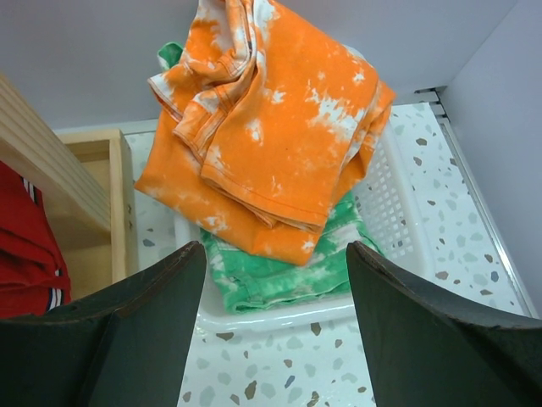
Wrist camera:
Along the approach axis, how far is the basket at (398,203) ahead of the jaws? Answer in a sentence.
The approach depth from the fingertips to the basket at (398,203) is about 0.175 m.
Is the gripper to the left of the basket at (398,203) in the image? (yes/no)
Yes.
How far should I advance the hand so its fingertips are level with the orange trousers at (279,110)? Answer in a sentence.
For the fingertips to be even with the orange trousers at (279,110), the arm must advance 0.240 m.
